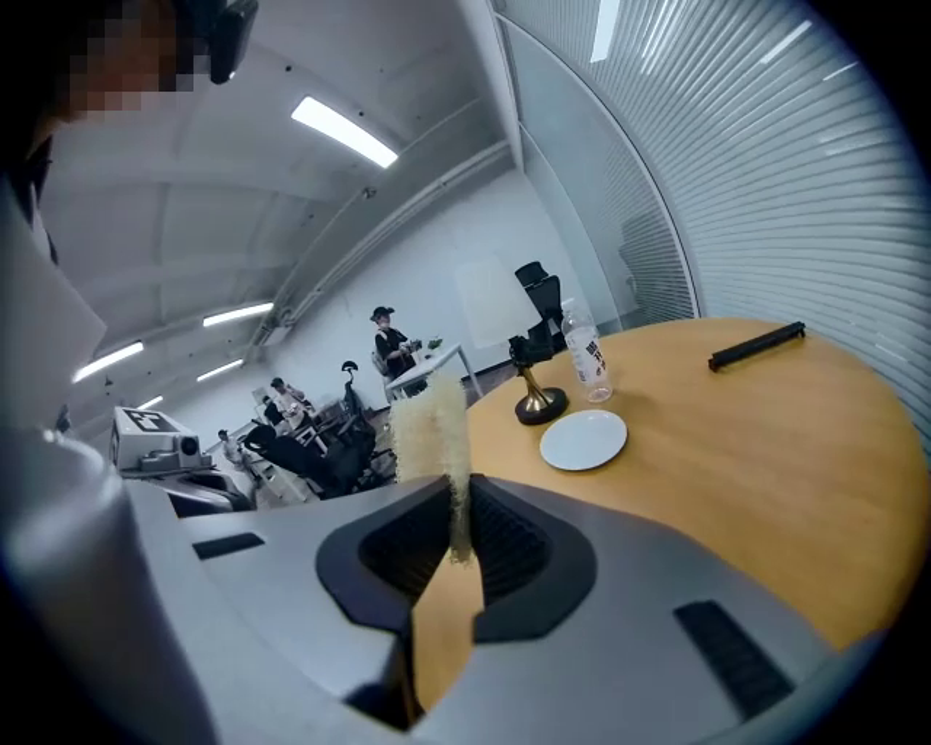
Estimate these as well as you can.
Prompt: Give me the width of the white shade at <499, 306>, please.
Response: 0.122 m.

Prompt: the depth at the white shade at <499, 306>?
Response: 0.411 m.

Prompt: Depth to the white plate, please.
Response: 0.351 m.

